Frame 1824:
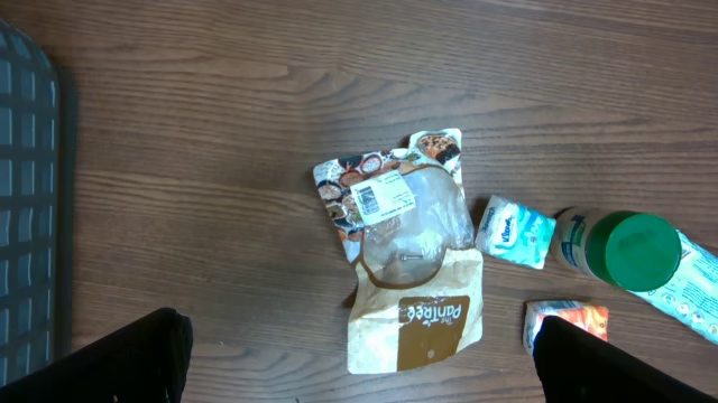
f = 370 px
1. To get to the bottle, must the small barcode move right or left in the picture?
Right
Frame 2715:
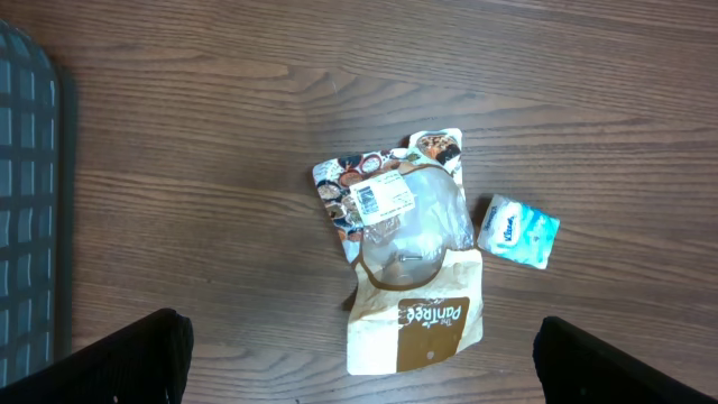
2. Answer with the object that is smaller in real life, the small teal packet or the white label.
The white label
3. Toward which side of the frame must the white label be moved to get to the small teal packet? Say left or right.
Right
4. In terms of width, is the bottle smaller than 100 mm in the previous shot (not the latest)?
Yep
